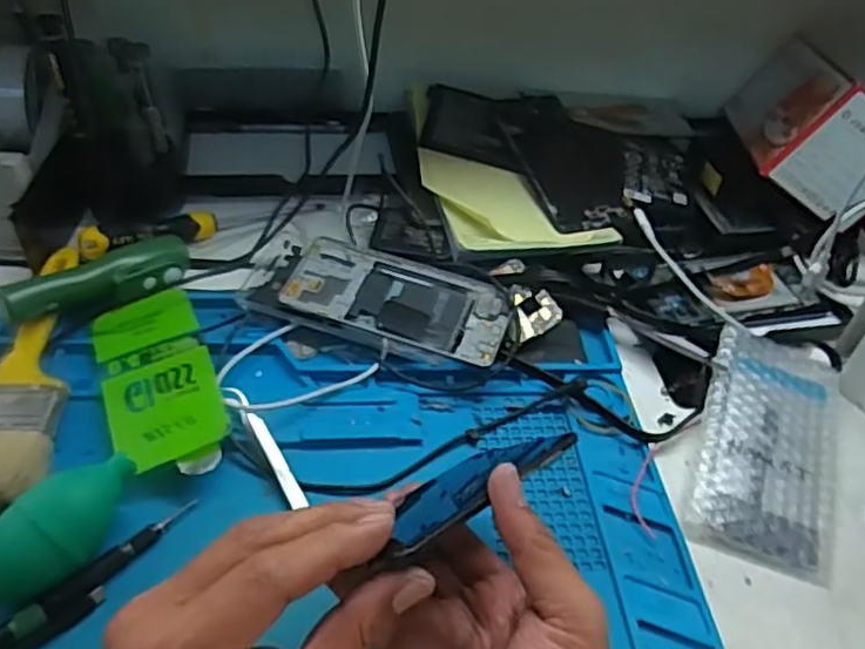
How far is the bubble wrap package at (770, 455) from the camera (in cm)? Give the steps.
Endpoints: (795, 348), (752, 560)
Physical size ≈ 14.7 cm
Size in pixels = √((795 - 752)² + (560 - 348)²) = 216 px
Focal length ≈ 740 px
Depth = focal length · physical size / size in pixels = 740 · 14.7 / 216 = 50.4 cm
